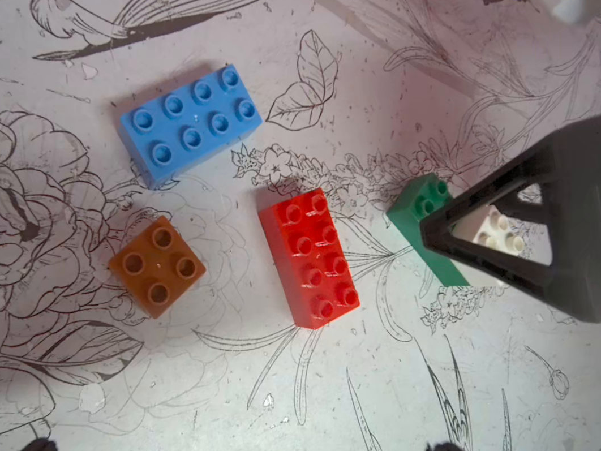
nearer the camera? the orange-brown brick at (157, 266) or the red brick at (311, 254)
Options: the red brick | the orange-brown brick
the orange-brown brick
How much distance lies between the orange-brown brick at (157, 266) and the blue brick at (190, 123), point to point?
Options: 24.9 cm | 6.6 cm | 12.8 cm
6.6 cm
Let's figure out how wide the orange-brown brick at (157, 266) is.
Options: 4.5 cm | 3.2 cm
3.2 cm
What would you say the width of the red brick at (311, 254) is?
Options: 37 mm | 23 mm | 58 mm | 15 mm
37 mm
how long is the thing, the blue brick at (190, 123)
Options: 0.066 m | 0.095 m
0.066 m
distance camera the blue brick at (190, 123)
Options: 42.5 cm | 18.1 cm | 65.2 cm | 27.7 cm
18.1 cm
